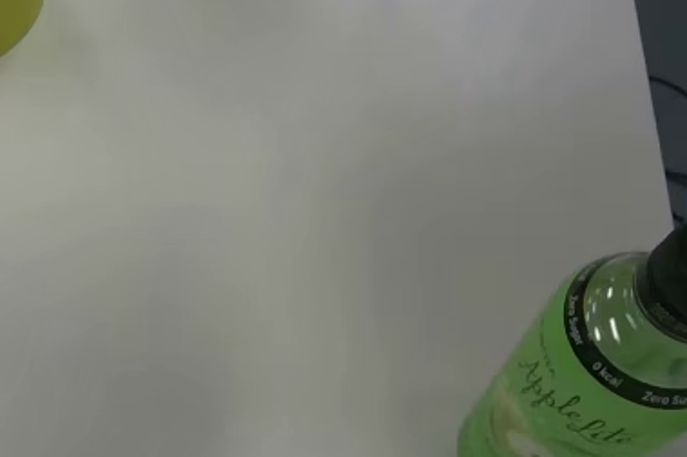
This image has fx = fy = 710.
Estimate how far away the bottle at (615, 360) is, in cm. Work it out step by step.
Actual span ≈ 6.3 cm
Endpoints: (567, 278), (664, 442)
Span in pixels = √((664 − 567)² + (442 − 278)²) = 191 px
Distance = focal length × actual span ÷ span in pixels = 710 × 6.3 ÷ 191 = 23.4 cm
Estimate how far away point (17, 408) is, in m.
0.384
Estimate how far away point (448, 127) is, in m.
0.472
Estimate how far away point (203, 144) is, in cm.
46.4
